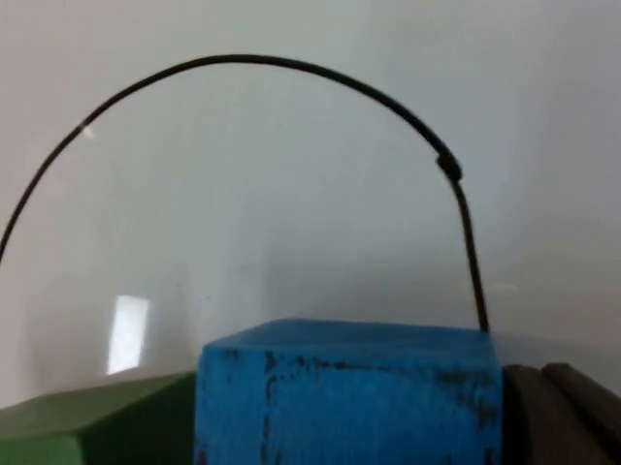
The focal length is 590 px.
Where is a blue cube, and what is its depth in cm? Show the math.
Location: (294, 391)
Endpoints: (197, 392), (502, 392)
Size in pixels = 502 - 197 = 305 px
Real size ≈ 5.2 cm
Depth = focal length * real size / size in pixels = 590 * 5.2 / 305 = 10.1 cm
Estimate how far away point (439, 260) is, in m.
0.147
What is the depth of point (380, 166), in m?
0.152
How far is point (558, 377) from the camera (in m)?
0.110
